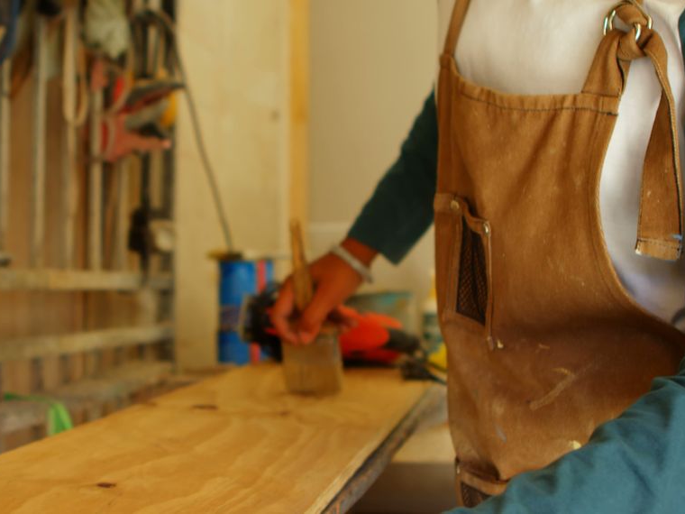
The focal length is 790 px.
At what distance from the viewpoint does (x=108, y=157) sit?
209 centimetres

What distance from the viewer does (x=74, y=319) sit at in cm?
216

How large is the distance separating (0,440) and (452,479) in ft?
3.05

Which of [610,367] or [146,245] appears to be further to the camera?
[146,245]

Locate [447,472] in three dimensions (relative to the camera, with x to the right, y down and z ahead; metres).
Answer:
(0.22, 0.45, 1.65)

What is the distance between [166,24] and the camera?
2.15 m

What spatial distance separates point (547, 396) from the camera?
3.38 ft

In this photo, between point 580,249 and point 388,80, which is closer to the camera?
point 580,249

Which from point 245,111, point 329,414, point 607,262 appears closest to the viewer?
point 607,262

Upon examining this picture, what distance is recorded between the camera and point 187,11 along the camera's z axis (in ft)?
9.49

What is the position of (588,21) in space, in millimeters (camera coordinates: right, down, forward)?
(282, -271, 923)

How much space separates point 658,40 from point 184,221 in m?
2.22

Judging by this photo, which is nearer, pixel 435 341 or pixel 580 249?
pixel 580 249

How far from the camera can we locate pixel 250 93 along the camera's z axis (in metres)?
3.49

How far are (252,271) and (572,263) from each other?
1.67 m

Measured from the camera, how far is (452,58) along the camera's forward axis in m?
1.11

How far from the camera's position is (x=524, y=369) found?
1056 millimetres

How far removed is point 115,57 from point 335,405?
3.64 ft

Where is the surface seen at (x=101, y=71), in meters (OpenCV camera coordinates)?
(-0.62, -0.48, 2.00)

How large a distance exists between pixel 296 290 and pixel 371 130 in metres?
2.11

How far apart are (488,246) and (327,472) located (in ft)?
1.14

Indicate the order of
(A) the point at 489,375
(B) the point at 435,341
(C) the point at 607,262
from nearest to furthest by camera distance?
(C) the point at 607,262 → (A) the point at 489,375 → (B) the point at 435,341

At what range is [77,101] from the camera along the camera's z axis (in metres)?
2.05
